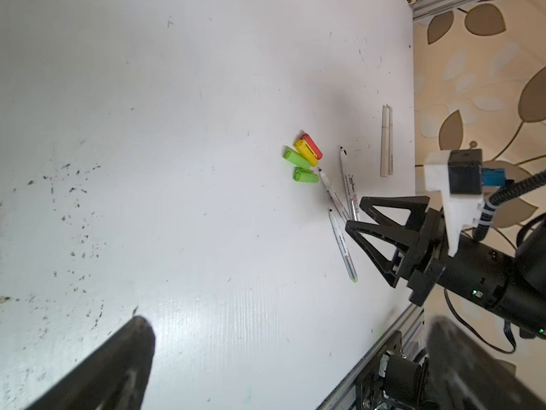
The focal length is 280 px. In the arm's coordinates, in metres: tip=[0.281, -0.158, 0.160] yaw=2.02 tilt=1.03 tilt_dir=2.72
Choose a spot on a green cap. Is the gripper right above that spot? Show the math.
Green cap: at (301, 176)
Going straight down, the gripper lands at: (111, 274)
Gap right in the image: about 0.193 m
Gap up in the image: about 0.077 m
Image right, in the arm's axes = (cos(yaw), sin(yaw)) = (cos(2.02), sin(2.02)) = (-0.434, 0.901)
Image up, in the arm's axes = (-sin(yaw), cos(yaw)) = (-0.901, -0.434)
Move = gap right * image right + gap up * image up = 0.193 * (-0.434, 0.901) + 0.077 * (-0.901, -0.434) = (-0.153, 0.140) m
Goal = tip + move = (0.281, -0.158) + (-0.153, 0.140) = (0.128, -0.018) m
Distance to move = sqrt((-0.153)^2 + 0.140^2) = 0.207 m
Lined up (within 0.02 m)? 0.207 >= 0.02, so no
